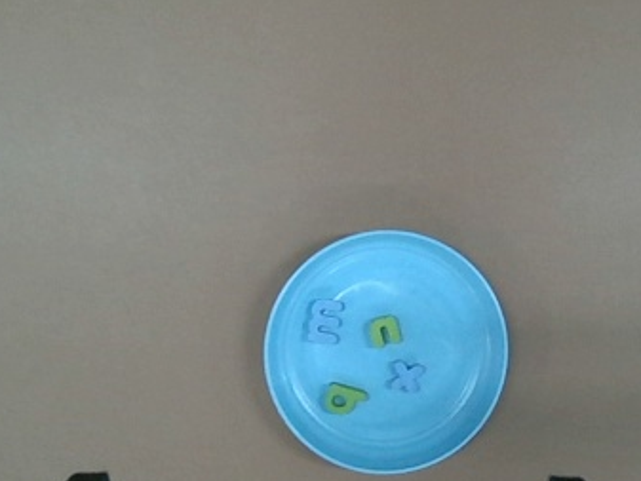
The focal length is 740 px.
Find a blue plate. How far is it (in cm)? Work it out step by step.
Location: (388, 337)
Endpoints: (386, 230), (386, 472)
Apparent size = 472 - 230 = 242 px
Actual size ≈ 19.9 cm
Distance = focal length * actual size / apparent size = 740 * 19.9 / 242 = 60.9 cm
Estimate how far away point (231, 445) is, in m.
0.616
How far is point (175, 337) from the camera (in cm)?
61.0
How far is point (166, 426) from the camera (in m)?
0.610
